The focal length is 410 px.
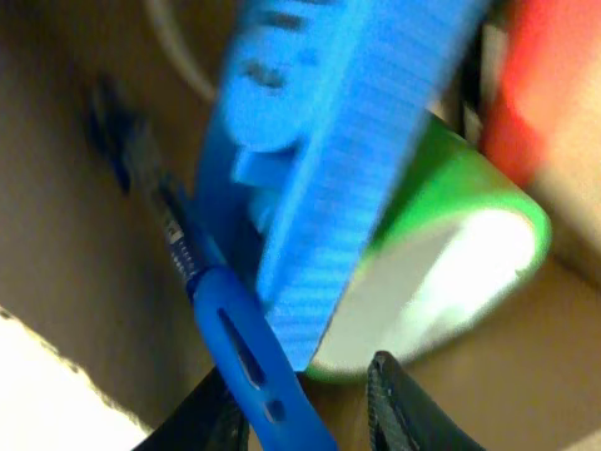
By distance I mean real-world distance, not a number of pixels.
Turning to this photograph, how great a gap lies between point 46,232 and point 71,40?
0.256ft

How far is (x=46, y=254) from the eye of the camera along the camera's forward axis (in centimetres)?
7.3

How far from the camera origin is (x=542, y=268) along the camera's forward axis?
6.42 inches

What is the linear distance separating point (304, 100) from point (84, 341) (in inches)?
2.23

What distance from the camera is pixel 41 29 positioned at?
0.116m

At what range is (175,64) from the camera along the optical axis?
0.134 metres

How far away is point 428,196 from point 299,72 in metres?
0.051

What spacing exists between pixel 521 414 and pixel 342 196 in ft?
0.359

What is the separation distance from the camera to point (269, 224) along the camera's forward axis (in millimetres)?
83

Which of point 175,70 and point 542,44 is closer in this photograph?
point 542,44

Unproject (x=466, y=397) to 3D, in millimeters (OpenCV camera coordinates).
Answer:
(60, 62, 144)

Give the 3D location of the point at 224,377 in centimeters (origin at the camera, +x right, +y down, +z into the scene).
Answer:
(-1.3, 2.6, 7.0)

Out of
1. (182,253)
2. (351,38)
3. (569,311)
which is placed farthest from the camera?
(569,311)

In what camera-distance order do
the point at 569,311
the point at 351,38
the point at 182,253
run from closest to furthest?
the point at 351,38
the point at 182,253
the point at 569,311

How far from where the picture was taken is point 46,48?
0.113m

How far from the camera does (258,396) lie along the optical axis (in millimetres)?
66

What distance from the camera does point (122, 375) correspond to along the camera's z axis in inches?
2.99

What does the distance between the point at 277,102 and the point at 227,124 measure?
1.5 centimetres

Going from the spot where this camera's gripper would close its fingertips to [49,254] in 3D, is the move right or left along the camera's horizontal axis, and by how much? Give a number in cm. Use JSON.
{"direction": "left", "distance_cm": 4.7}

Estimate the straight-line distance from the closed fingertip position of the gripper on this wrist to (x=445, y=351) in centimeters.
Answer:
8.5

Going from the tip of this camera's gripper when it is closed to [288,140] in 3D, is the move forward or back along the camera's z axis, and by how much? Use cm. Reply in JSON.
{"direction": "back", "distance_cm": 2.1}

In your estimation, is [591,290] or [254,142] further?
[591,290]

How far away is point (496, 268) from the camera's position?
5.26 inches

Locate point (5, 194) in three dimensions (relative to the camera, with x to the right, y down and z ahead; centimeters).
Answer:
(-5.0, -0.5, 7.1)

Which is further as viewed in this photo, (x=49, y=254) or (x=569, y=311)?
(x=569, y=311)

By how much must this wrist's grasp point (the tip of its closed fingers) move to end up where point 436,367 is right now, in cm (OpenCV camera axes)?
(5.0, 2.1, 6.1)

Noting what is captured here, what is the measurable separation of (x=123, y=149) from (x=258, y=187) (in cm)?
4.7
